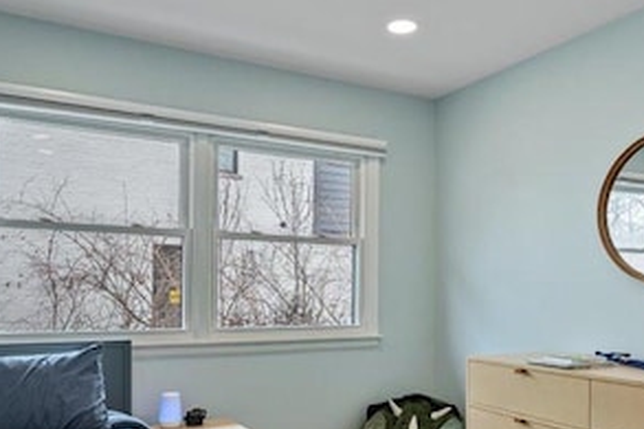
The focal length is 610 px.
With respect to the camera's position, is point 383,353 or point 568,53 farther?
point 383,353

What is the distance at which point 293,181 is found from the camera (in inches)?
151

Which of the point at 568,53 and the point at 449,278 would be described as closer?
the point at 568,53

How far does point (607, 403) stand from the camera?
2.24 m

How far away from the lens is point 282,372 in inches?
140

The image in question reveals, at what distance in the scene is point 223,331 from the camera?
347 centimetres

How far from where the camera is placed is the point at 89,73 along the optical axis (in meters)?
3.29

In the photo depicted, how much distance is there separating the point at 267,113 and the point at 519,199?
1.56 meters

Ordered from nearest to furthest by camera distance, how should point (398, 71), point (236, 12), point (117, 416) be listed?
point (117, 416) < point (236, 12) < point (398, 71)

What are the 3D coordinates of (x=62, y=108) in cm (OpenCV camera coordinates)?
(-126, -50, 317)

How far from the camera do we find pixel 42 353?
297 cm

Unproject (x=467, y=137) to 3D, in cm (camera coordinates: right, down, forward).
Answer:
(95, -48, 397)

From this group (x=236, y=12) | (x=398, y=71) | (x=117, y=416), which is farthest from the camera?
(x=398, y=71)

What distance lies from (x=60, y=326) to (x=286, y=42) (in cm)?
190

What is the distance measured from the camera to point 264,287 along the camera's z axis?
12.1 feet

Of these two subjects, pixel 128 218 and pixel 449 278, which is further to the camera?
pixel 449 278

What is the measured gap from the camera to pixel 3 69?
312 centimetres

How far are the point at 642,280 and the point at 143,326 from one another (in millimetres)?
2549

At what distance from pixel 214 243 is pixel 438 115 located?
5.97 ft

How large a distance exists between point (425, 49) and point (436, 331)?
1.83 meters

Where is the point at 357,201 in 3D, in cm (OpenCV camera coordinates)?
(24, -7, 400)

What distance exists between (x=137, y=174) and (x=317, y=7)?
1.30 m

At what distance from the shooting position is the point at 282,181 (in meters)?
3.81
